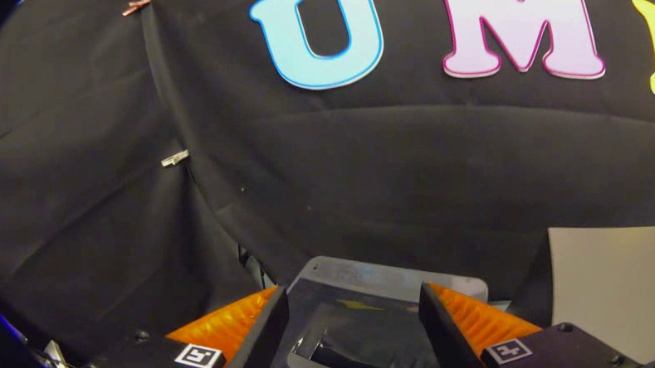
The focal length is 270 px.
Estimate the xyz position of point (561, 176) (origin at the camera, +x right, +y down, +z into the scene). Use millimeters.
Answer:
(506, -18, 431)

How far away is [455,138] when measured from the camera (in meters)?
0.523

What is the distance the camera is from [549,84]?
0.356 meters

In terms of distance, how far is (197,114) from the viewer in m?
0.808

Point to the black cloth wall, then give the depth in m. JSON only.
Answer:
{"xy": [347, 178], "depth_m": 0.707}

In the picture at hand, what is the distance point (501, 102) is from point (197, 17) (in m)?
0.850

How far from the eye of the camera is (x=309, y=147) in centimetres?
70.4

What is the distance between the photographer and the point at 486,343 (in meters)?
0.074

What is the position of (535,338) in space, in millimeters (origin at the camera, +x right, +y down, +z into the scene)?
(72, 65, 60)

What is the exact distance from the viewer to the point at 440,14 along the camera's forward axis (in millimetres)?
387

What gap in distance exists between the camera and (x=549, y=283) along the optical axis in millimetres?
163

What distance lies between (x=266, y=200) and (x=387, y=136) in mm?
496

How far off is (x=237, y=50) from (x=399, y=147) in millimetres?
518

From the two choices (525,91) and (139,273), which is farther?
(139,273)

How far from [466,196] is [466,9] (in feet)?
1.563

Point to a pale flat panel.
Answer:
(633,278)

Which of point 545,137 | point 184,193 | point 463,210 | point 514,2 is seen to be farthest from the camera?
point 184,193

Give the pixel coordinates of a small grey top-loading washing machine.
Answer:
(355,361)

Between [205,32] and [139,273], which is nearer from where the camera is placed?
[205,32]

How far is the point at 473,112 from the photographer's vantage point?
0.475 meters
